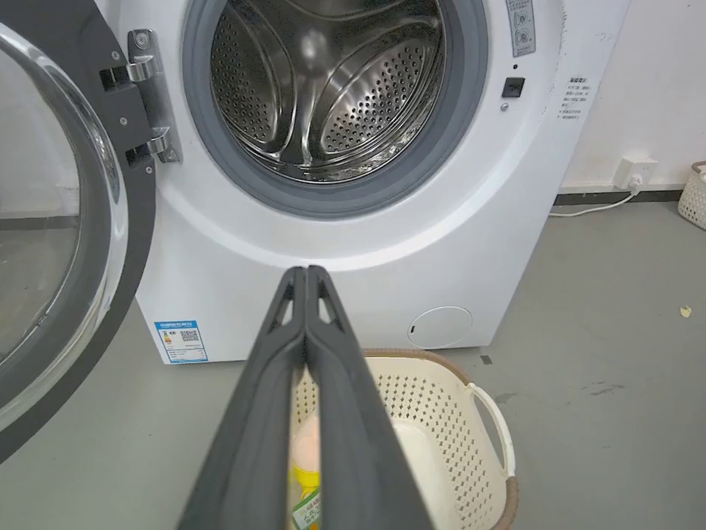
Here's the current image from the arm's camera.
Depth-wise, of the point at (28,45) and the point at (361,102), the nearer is the point at (28,45).
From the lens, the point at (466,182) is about 50 cm away.
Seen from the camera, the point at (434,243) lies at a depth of 53 cm.
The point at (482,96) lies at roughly 43 cm from the camera.
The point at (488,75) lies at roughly 42 cm from the camera.
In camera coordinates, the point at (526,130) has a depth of 46 cm.
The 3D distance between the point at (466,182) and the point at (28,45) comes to 47 cm.
